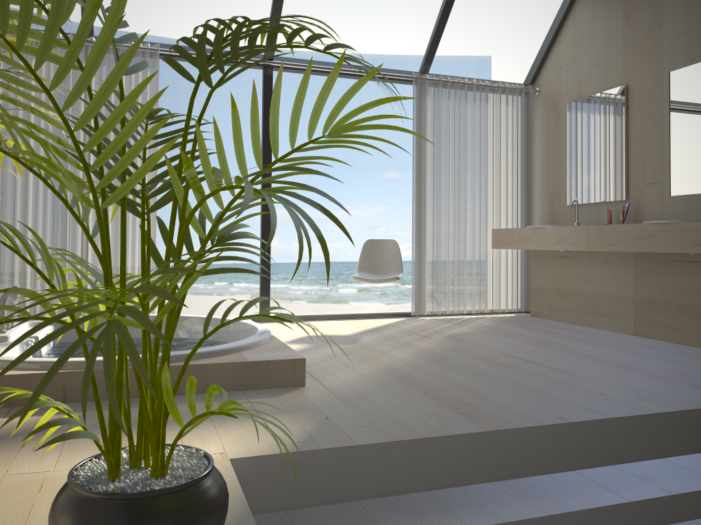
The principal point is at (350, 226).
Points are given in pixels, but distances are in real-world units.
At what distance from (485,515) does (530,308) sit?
381 centimetres

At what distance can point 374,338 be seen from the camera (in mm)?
4076

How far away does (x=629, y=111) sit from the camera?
14.9 feet

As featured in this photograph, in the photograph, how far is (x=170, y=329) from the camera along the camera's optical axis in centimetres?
101

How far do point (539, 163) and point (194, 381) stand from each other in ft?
16.8

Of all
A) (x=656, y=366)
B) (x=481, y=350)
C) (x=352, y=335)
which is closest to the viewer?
(x=656, y=366)

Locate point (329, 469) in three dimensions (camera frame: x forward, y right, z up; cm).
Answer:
(187, -6, -75)

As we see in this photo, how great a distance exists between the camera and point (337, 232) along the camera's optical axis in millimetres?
15434

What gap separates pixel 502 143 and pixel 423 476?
4.01 m

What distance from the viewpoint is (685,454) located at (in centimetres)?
234

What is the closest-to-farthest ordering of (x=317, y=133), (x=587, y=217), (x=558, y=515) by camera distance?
(x=558, y=515) < (x=587, y=217) < (x=317, y=133)

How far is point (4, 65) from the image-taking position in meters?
4.18

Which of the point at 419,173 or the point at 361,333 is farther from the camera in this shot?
the point at 419,173

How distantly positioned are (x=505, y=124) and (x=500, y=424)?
12.5 ft

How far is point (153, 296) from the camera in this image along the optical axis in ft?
3.12

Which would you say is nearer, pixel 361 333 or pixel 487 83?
pixel 361 333

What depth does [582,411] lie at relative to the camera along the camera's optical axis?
2.31 meters

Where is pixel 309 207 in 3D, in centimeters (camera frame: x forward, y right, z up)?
(1535, -103, 47)

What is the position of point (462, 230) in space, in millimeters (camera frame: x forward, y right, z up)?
(5324, 983, -40)

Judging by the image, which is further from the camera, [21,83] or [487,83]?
[487,83]

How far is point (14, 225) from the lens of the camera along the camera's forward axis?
4137mm

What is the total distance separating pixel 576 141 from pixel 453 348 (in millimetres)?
2363

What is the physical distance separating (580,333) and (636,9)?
243 cm
